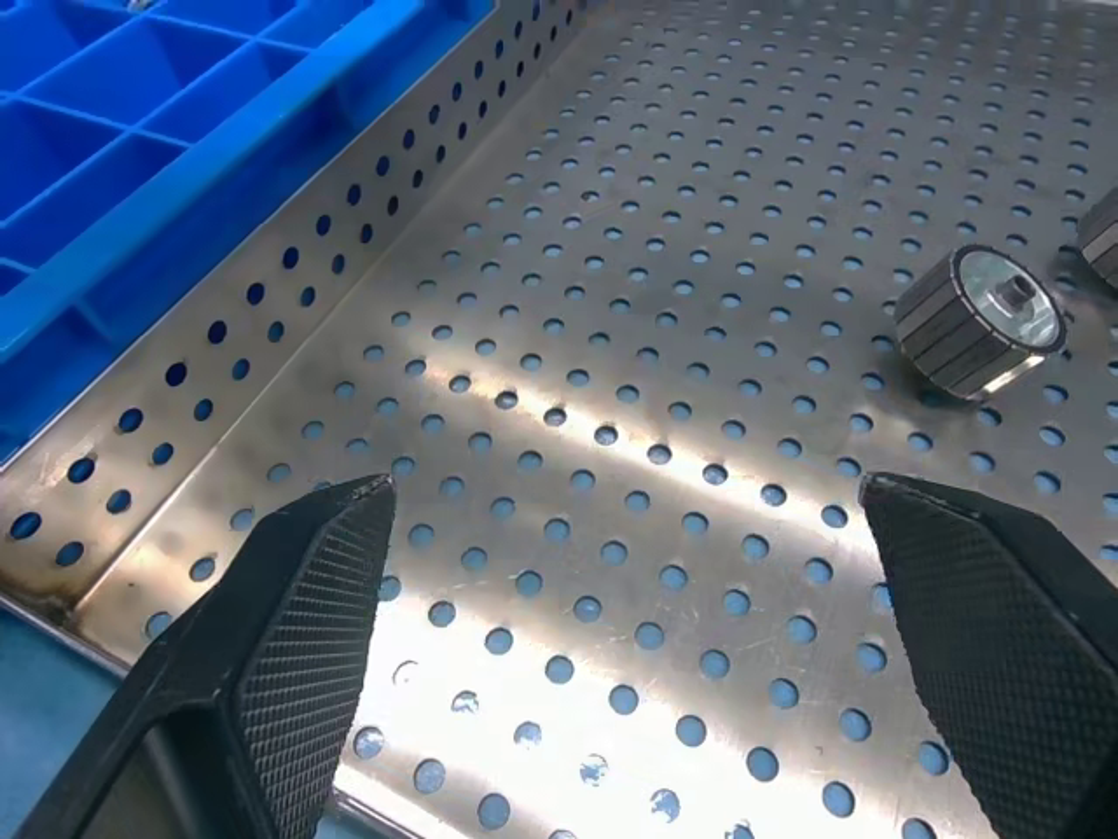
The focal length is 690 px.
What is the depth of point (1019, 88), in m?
0.288
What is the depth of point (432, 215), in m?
0.256
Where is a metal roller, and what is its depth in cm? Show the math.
Position in the image: (980, 322)
Edges: (934, 268), (1016, 377)
Apparent size = √((1016 − 934)² + (377 − 268)²) = 136 px
Actual size ≈ 3.7 cm
Distance from the camera = focal length × actual size ÷ apparent size = 690 × 3.7 ÷ 136 = 18.8 cm
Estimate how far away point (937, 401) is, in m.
0.202
